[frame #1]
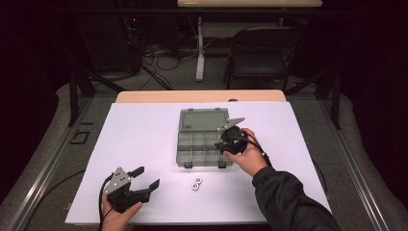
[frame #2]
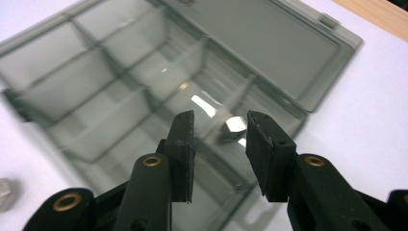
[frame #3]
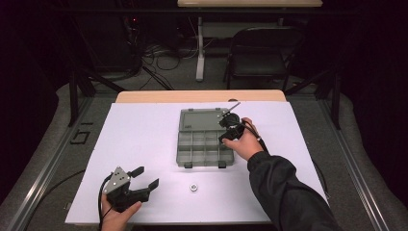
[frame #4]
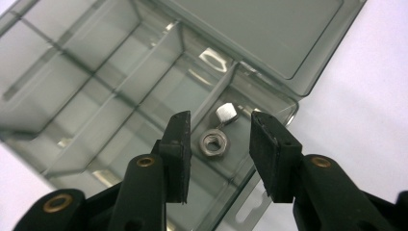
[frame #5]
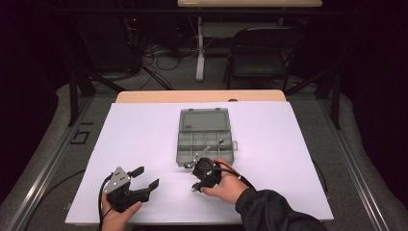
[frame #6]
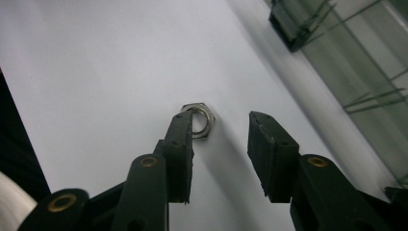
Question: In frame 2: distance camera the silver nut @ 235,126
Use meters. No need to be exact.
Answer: ~0.16 metres

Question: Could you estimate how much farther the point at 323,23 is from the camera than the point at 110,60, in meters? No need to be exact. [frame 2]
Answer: ~0.06 metres

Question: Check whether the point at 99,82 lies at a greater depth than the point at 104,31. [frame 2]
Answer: No

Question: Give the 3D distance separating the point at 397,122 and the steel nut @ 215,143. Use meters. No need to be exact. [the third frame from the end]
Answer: ~0.15 metres

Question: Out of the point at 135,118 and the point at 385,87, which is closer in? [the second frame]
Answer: The point at 135,118

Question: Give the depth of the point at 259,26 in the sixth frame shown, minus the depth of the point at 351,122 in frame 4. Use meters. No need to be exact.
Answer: -0.03 metres

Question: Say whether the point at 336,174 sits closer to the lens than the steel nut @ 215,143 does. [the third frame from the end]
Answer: Yes

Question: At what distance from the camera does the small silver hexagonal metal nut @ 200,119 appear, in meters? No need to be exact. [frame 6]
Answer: ~0.13 metres

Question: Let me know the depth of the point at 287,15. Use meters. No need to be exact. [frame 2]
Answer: ~0.24 metres

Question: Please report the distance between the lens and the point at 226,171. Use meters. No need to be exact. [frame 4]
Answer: ~0.16 metres

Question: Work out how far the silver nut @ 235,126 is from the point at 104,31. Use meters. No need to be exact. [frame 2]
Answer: ~0.16 metres

